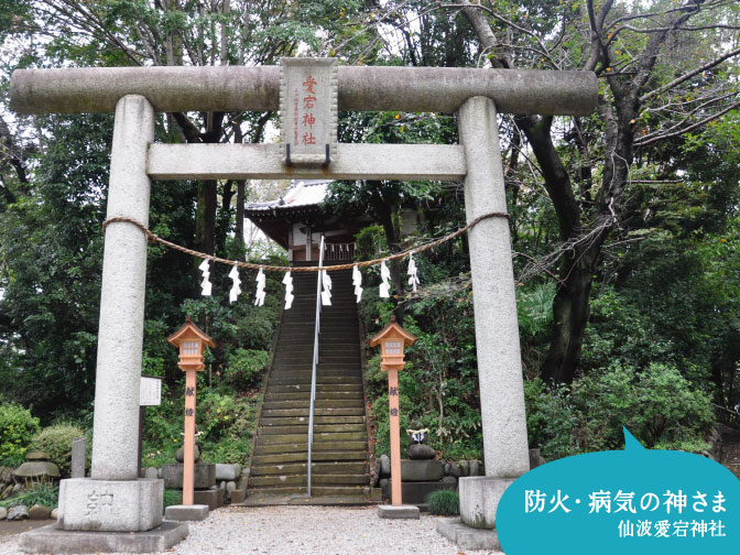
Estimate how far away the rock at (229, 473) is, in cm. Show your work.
Opposite edges: (215, 472), (241, 472)
Actual span ~ 40.4 cm
Apparent span = 241 - 215 = 26 px
Focal length ~ 570 px
Depth = focal length * actual span / apparent span = 570 * 40.4 / 26 = 885.7 cm
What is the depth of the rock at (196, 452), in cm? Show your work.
Opposite edges: (175, 453), (201, 453)
Actual span ~ 37.9 cm
Apparent span = 201 - 175 = 26 px
Depth = focal length * actual span / apparent span = 570 * 37.9 / 26 = 830.9 cm
